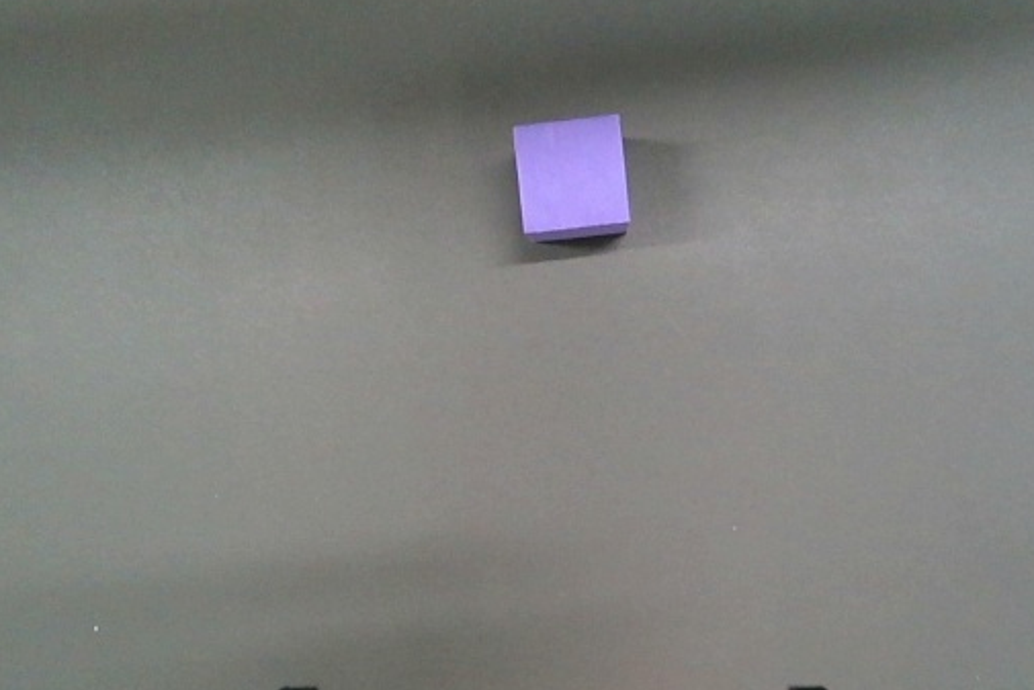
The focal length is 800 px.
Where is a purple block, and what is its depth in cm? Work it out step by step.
Pixel: (570, 160)
Endpoints: (566, 121), (577, 235)
Apparent span = sqrt((577 - 566)**2 + (235 - 121)**2) = 115 px
Physical span ~ 6.4 cm
Depth = focal length * physical span / apparent span = 800 * 6.4 / 115 = 44.5 cm
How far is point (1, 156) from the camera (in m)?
0.514
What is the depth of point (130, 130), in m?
0.509
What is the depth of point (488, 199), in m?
0.510
